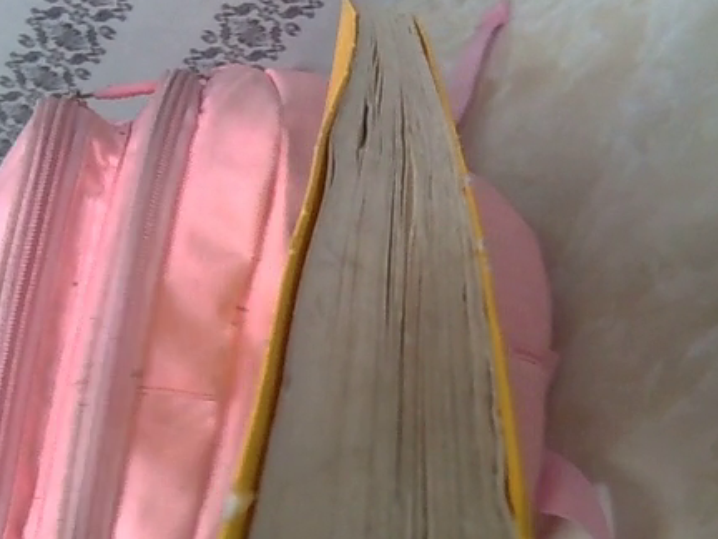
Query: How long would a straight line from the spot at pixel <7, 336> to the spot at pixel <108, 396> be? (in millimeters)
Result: It comes to 44 mm.
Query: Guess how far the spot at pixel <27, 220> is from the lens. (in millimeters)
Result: About 234 mm from the camera.
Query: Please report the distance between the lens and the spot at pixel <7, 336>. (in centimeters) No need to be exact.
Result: 22 cm or so.
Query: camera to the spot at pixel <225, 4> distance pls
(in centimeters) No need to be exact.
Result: I'd say 63 cm.
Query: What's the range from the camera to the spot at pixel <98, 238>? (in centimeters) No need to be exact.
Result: It's about 24 cm away.
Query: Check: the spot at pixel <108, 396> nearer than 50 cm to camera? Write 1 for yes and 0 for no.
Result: 1
